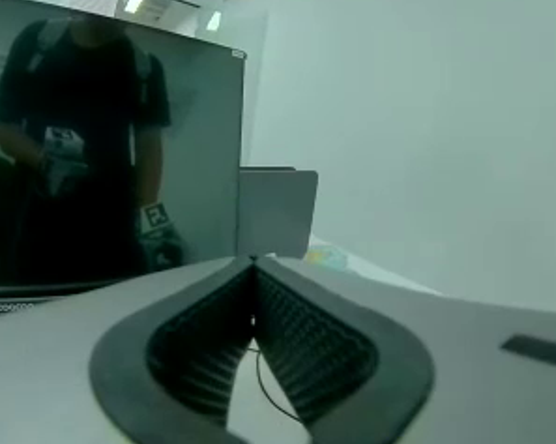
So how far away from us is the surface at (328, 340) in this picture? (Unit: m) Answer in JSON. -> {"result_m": 0.083}
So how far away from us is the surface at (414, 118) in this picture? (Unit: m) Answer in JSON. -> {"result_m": 1.289}
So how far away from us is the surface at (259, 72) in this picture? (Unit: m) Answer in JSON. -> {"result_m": 2.012}
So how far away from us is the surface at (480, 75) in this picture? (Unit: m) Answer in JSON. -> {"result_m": 1.025}
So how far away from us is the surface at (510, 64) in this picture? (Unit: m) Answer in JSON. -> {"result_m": 0.921}
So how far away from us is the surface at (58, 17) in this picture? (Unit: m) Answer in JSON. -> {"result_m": 0.207}
